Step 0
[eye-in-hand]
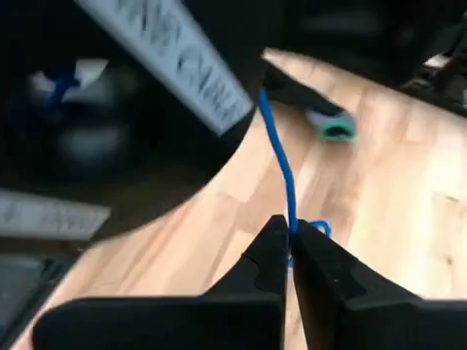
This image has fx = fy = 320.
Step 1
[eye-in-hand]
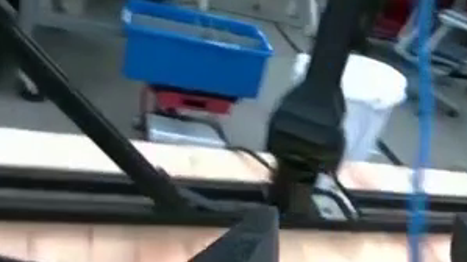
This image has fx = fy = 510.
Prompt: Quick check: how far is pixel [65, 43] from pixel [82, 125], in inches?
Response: 104 inches

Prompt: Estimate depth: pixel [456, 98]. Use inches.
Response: 152 inches

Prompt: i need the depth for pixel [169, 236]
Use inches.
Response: 21 inches

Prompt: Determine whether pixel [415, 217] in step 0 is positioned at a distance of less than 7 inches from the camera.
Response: no

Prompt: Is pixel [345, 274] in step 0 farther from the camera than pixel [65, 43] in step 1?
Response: no

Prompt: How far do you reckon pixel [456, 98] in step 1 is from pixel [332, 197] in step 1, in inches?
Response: 145 inches

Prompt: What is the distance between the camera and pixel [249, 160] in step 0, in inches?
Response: 17 inches

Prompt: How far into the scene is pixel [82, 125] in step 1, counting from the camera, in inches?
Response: 19 inches

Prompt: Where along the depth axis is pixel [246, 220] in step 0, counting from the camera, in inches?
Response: 15 inches

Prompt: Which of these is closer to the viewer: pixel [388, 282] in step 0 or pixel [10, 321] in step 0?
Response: pixel [388, 282] in step 0

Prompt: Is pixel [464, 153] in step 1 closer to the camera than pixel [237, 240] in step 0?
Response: no

